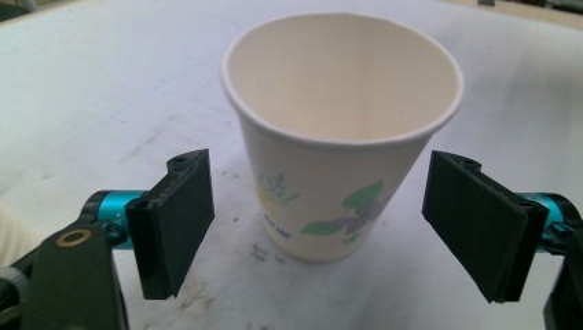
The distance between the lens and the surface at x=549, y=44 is 0.29 m.
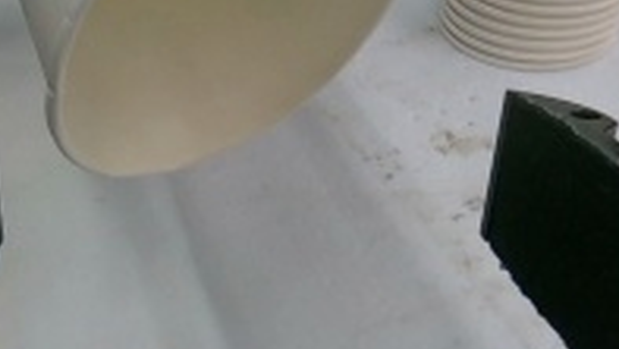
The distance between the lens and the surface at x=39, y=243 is 0.22 m.
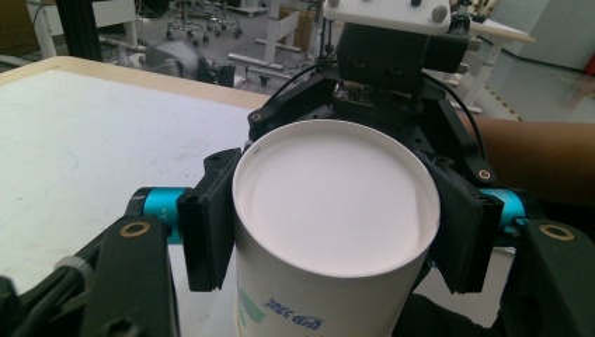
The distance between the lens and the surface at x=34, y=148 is 0.32 m.
